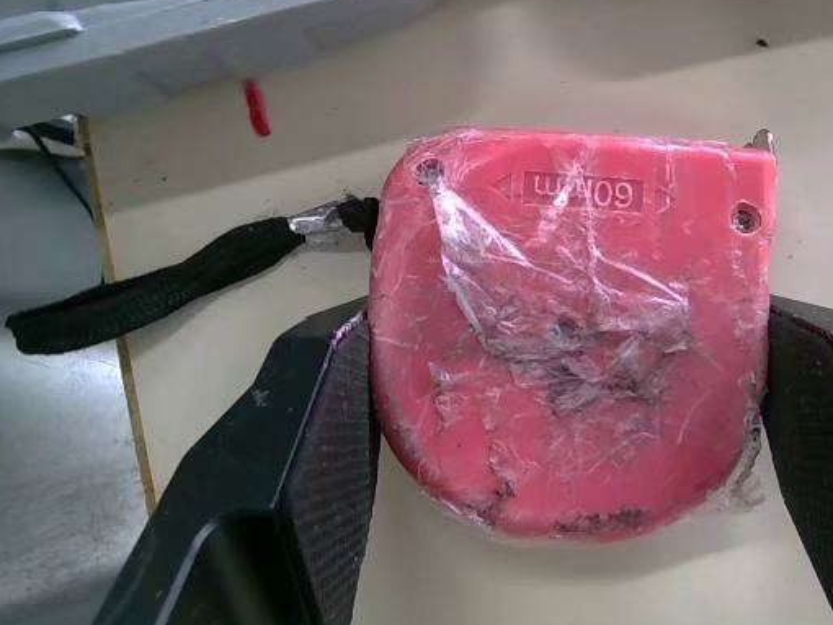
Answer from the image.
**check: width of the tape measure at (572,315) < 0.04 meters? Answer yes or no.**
no

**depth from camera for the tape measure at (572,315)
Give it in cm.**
8.8 centimeters

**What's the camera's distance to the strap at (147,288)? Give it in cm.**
10.2 centimeters

